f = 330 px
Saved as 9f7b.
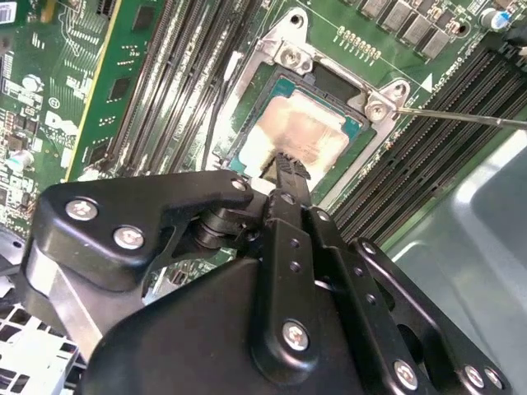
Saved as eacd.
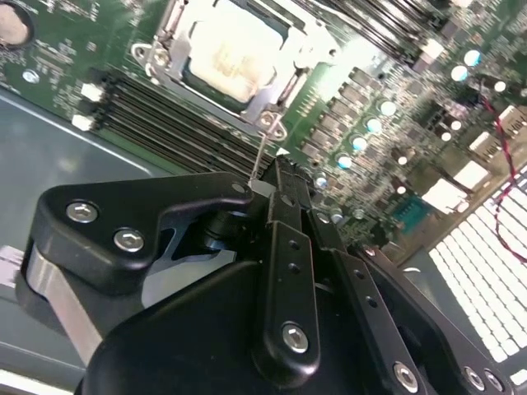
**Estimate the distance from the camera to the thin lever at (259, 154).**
~21.1 cm

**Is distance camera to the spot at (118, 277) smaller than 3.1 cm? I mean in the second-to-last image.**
no

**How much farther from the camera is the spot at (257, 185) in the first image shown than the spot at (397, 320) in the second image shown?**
5.1 cm

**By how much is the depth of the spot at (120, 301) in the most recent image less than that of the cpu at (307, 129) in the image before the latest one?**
8.3 cm

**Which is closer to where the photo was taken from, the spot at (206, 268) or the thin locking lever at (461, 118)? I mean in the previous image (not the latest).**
the thin locking lever at (461, 118)

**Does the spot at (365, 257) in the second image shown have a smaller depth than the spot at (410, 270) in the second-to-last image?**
yes

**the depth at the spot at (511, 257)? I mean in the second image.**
~16.1 cm

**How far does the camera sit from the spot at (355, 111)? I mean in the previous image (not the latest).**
~15.1 cm

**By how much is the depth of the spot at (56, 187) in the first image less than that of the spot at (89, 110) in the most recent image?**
11.5 cm

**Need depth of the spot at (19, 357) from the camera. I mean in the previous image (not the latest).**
~21.2 cm

